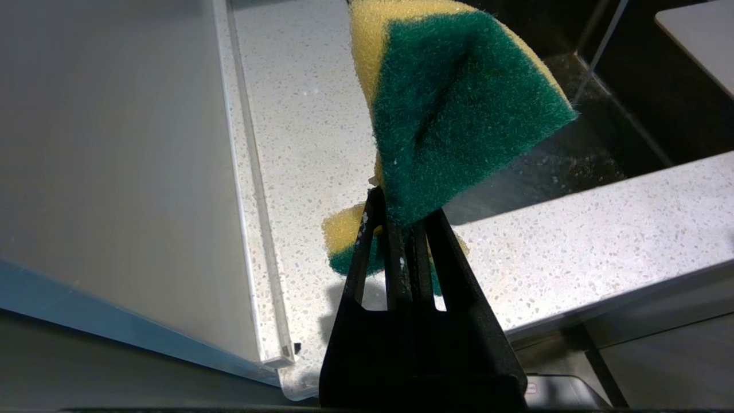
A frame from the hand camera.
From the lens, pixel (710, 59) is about 458 millimeters away.
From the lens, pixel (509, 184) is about 616 millimeters away.
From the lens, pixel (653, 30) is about 546 millimeters away.
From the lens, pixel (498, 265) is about 330 millimeters away.
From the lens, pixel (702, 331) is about 636 millimeters away.
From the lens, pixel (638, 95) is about 629 millimeters away.
